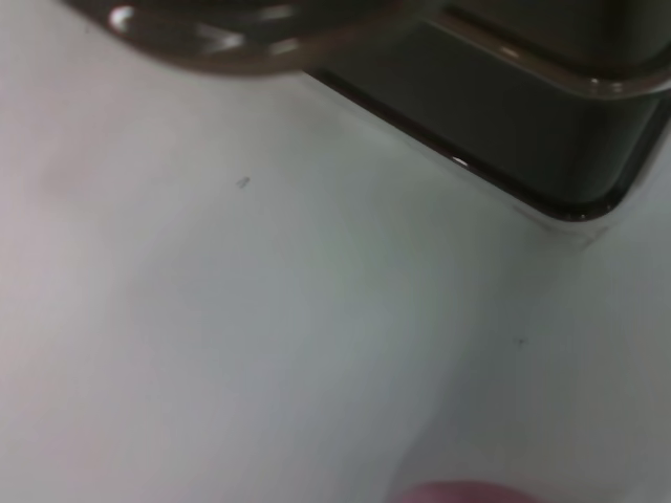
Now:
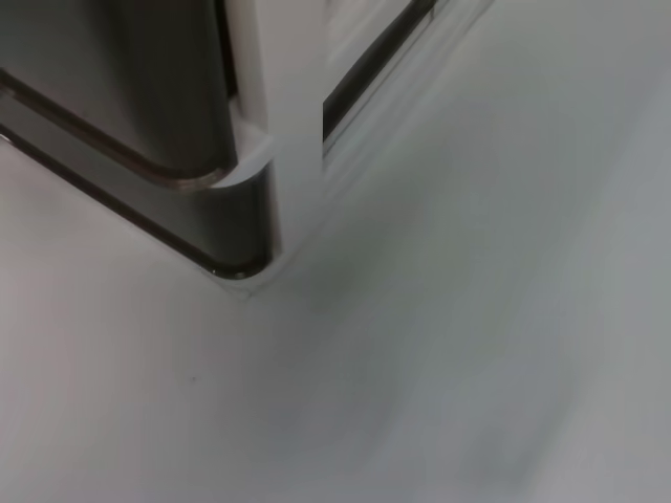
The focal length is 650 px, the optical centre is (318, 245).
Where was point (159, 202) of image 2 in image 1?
[505, 123]
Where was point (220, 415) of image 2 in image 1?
[552, 387]
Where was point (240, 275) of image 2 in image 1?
[581, 216]
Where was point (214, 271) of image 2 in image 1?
[546, 210]
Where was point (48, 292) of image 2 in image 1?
[344, 232]
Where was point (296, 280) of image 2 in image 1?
[647, 224]
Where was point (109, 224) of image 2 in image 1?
[409, 154]
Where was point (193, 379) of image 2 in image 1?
[515, 341]
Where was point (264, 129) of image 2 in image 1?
out of view
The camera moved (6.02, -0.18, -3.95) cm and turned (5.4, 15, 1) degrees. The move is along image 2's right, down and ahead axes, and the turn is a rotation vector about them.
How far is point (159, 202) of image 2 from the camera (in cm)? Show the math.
In image 1: (505, 123)
Lens distortion: small
Without the rotation = (505, 123) rotated by (-5.4, -15, -1) degrees = (327, 188)
Parallax in x = 327 - 159 = 168 px
Pixels from centre = 327 - 318 = 9 px
Depth = (focal length * move right - pixels from centre * move ahead) / parallax = (650 * 6.02 - 9 * (-3.95)) / 168 = (3913 - (-35.55)) / 168 = 3948.55 / 168 = 23.5 cm
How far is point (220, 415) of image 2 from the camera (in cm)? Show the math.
In image 1: (552, 387)
Lens distortion: small
Without the rotation = (552, 387) rotated by (-5.4, -15, -1) degrees = (379, 440)
Parallax in x = 379 - 220 = 159 px
Pixels from centre = 379 - 318 = 61 px
Depth = (focal length * move right - pixels from centre * move ahead) / parallax = (650 * 6.02 - 61 * (-3.95)) / 159 = (3913 - (-240.95)) / 159 = 4153.95 / 159 = 26.1 cm
